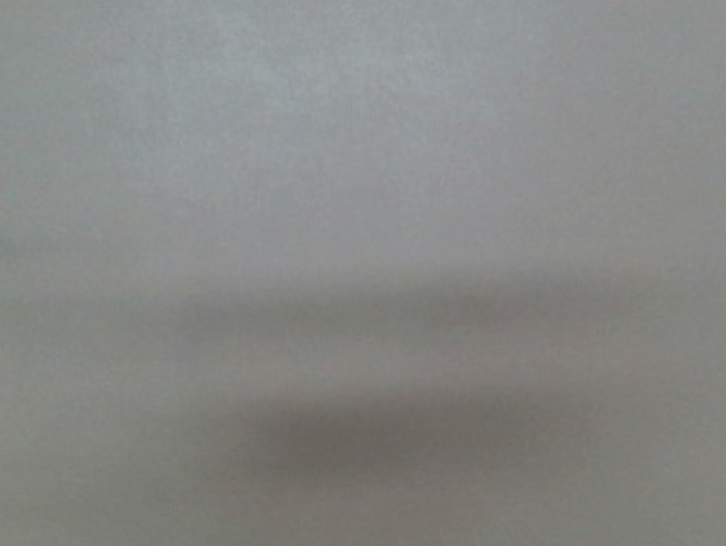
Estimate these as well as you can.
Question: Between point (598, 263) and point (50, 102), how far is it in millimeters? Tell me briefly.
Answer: Close to 353 mm.

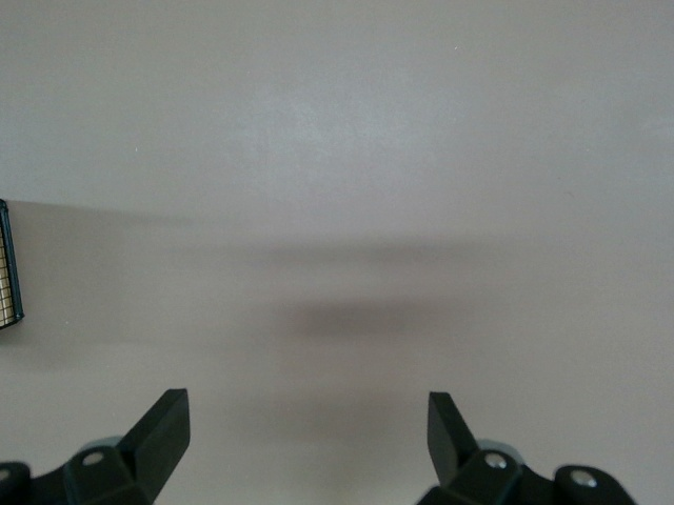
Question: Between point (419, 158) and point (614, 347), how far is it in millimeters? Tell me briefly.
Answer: Close to 356 mm.

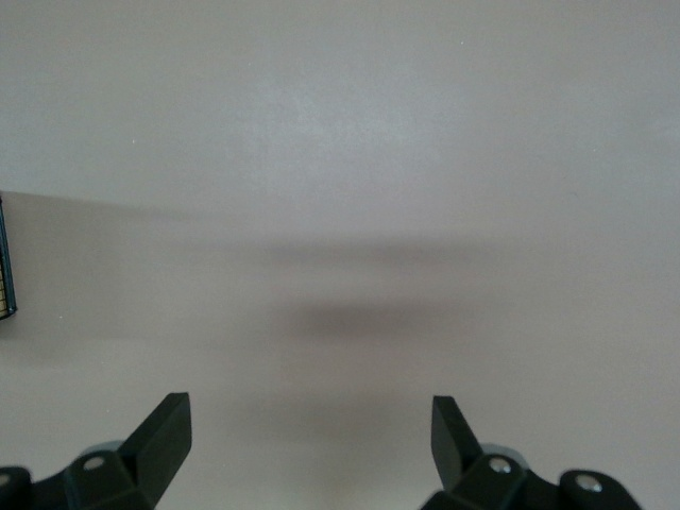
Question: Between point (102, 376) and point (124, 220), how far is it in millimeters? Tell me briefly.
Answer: Close to 212 mm.

